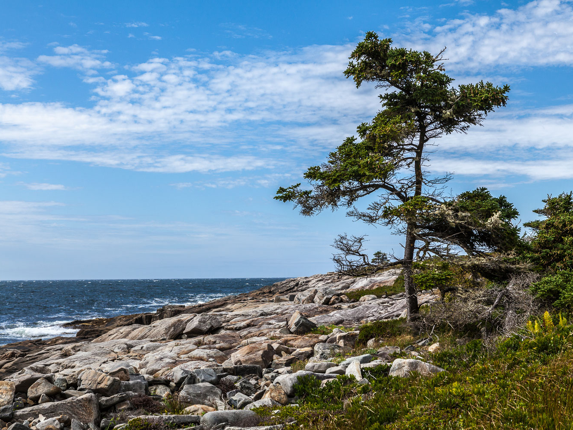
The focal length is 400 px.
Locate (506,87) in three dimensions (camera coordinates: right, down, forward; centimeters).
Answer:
(826, -480, 1482)

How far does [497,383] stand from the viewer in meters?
6.33

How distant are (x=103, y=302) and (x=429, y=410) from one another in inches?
2725

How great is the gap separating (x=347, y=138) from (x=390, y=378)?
35.4 feet

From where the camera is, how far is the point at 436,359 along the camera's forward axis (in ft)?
31.3

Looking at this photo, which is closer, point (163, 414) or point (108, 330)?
point (163, 414)

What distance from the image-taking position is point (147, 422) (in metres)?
7.60

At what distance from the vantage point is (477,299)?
521 inches

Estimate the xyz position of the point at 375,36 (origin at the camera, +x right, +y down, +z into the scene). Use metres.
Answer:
(3.58, -7.17, 15.94)

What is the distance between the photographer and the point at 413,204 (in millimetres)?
13754

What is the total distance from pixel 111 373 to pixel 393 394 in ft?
23.9

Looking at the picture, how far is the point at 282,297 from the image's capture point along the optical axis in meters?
34.0

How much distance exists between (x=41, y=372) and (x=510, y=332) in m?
18.2

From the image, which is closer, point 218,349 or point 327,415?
point 327,415

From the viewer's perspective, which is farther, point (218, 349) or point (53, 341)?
point (53, 341)

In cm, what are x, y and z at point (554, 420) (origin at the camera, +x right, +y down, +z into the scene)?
(331, 254, 487)

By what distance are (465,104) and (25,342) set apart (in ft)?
110

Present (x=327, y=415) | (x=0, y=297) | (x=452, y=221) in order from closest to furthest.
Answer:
(x=327, y=415) < (x=452, y=221) < (x=0, y=297)

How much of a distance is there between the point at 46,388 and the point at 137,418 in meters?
3.97

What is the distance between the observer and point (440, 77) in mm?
15415

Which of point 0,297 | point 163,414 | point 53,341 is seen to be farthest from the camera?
point 0,297

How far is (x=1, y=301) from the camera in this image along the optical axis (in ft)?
221

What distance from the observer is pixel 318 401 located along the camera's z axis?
798 cm
